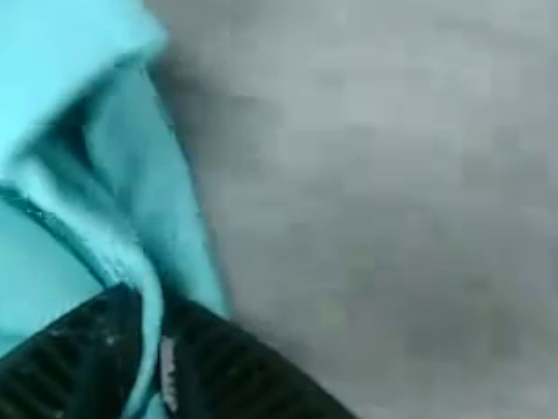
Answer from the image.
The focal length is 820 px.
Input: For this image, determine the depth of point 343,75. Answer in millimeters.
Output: 130 millimeters.
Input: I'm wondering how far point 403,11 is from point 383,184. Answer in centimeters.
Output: 2.7 centimeters.
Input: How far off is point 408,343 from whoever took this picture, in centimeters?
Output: 14.5 centimeters.
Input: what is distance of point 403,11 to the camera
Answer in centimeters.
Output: 12.6 centimeters.
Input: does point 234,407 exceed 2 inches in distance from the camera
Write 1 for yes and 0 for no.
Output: 1
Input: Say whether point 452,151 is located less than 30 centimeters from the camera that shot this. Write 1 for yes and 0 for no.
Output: 1
